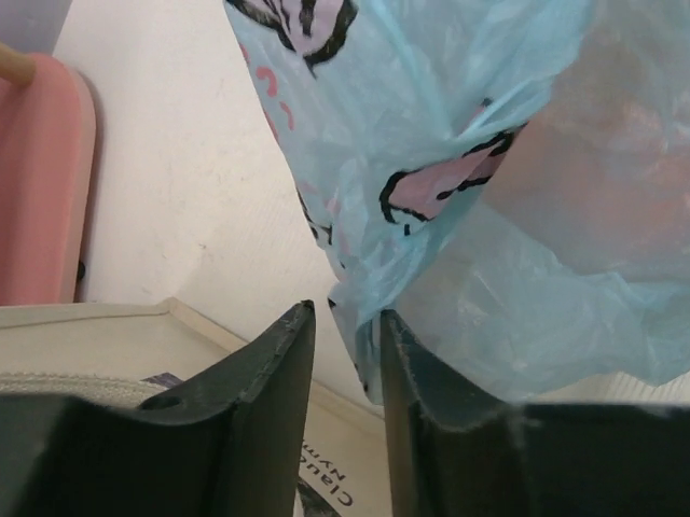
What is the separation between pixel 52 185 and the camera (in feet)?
1.47

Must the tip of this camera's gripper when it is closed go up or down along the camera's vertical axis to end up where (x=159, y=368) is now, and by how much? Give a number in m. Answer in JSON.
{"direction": "down", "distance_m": 0.051}

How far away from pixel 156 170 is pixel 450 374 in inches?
16.06

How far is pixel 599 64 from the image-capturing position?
28.3 centimetres

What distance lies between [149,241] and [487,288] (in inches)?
11.87

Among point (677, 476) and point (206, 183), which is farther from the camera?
point (206, 183)

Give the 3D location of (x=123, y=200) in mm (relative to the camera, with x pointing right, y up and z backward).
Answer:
(-209, 54, -447)

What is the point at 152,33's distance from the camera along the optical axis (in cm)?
45.2

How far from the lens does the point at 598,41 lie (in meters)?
0.28

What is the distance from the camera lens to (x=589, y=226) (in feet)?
0.94

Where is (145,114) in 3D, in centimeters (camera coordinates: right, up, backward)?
(-18.8, 13.6, -44.6)

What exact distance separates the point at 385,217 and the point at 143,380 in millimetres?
204

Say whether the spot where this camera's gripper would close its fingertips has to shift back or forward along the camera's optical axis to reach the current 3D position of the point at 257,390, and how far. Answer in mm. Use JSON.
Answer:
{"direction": "back", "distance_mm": 69}

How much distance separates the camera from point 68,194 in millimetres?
439

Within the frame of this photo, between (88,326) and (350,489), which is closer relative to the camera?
(350,489)

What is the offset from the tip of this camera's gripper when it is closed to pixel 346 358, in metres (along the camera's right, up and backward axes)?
(0.002, -0.055, -0.196)

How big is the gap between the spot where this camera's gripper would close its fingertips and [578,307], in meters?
0.20

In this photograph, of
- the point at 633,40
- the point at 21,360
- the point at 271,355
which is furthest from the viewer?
the point at 633,40

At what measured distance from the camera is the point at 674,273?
26.1cm

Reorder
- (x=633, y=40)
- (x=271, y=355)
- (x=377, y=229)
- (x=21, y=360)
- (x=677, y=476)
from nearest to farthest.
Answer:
(x=677, y=476) → (x=271, y=355) → (x=377, y=229) → (x=21, y=360) → (x=633, y=40)

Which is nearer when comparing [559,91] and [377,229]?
[377,229]

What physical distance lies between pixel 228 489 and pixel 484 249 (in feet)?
0.91

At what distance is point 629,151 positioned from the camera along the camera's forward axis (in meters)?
0.28

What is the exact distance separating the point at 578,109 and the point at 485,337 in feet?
0.52

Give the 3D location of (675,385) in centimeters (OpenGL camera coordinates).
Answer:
(19.3, -7.4, -26.3)

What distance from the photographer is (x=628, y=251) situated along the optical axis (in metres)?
0.27

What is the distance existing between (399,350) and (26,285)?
466 mm
